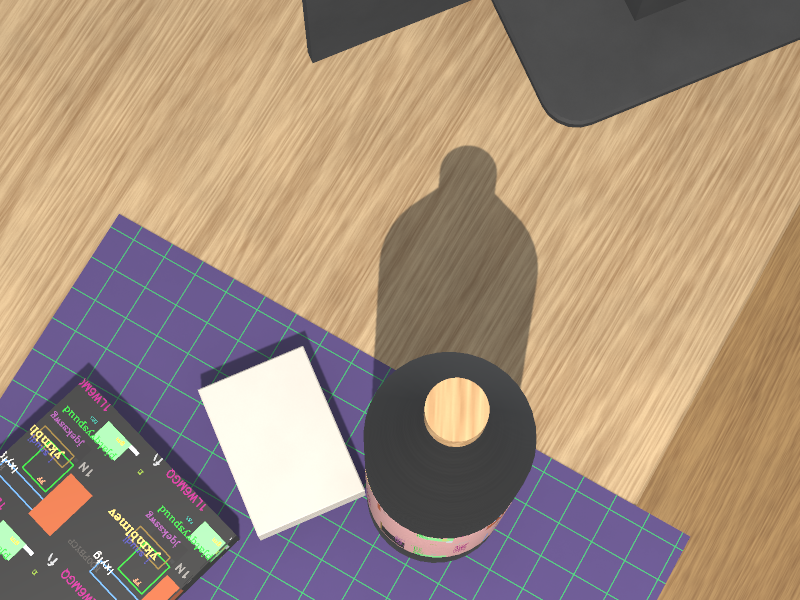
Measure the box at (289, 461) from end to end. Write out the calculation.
Actual size ≈ 10.3 cm
Edges: (249, 368), (313, 517)
Size in pixels = √((313 - 249)² + (517 - 368)²) = 162 px
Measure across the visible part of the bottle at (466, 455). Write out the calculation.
Actual size ≈ 8.5 cm
Edges: (365, 460), (534, 453)
Size in pixels = √((534 - 365)² + (460 - 453)²) = 169 px
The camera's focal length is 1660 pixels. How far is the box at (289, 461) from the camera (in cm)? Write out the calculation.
Distance = focal length · actual size / size in pixels = 1660 · 10.3 / 162 = 105.5 cm
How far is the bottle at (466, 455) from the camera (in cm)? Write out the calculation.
Distance = focal length · actual size / size in pixels = 1660 · 8.5 / 169 = 83.5 cm
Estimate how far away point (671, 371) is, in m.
1.088
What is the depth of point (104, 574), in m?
1.025
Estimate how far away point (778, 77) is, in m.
1.138
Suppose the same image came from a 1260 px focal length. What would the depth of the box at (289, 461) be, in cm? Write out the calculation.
Distance = focal length · actual size / size in pixels = 1260 · 10.3 / 162 = 80.1 cm
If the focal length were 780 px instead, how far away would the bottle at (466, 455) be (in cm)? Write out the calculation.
Distance = focal length · actual size / size in pixels = 780 · 8.5 / 169 = 39.2 cm
